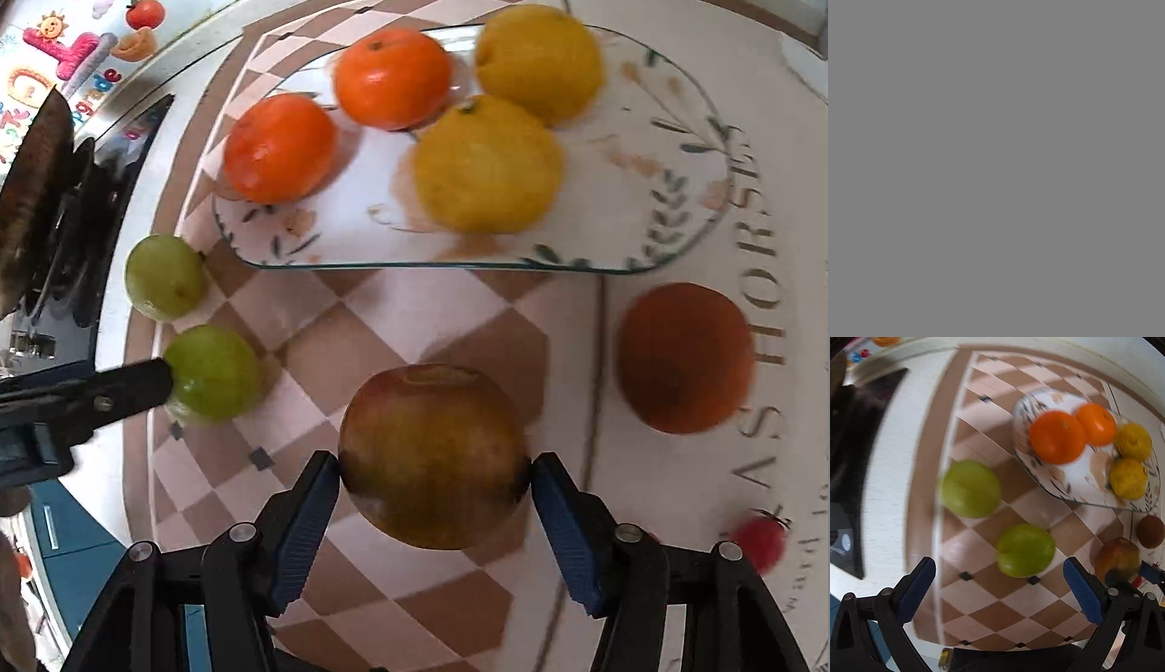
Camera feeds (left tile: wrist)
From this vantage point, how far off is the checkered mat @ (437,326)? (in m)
0.167 metres
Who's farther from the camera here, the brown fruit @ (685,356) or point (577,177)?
Point (577,177)
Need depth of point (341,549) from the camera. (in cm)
16.5 centimetres
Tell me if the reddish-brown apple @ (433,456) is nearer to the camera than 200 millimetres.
Yes
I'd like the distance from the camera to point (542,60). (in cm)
11.0 centimetres
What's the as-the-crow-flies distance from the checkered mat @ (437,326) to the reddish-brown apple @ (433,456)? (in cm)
8.5 centimetres
